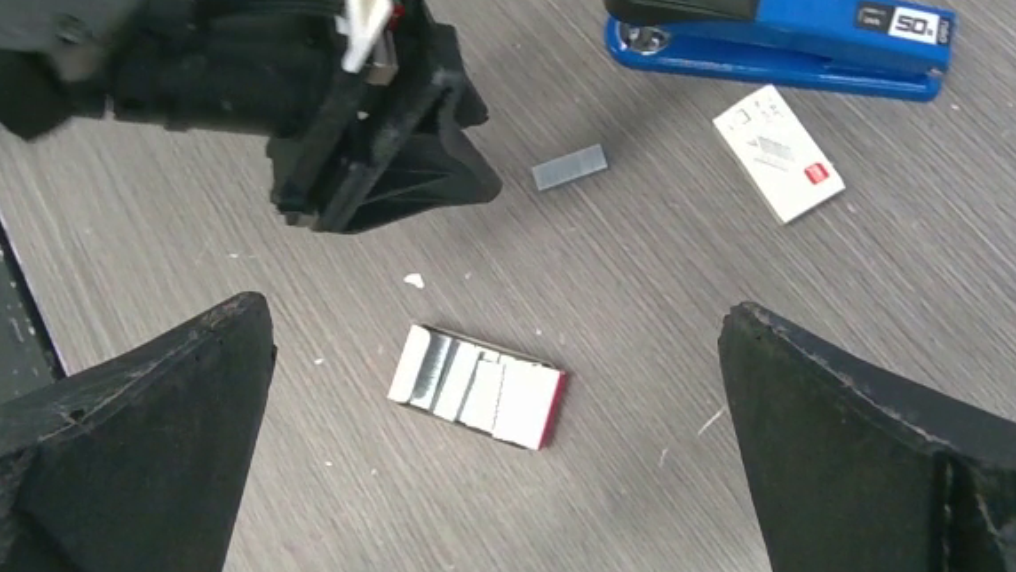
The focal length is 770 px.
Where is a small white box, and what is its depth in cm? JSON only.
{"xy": [793, 174], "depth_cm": 32.9}
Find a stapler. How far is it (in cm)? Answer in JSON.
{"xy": [714, 20], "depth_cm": 32.1}
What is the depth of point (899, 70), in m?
0.331
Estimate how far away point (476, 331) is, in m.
0.366
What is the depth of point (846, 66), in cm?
33.7
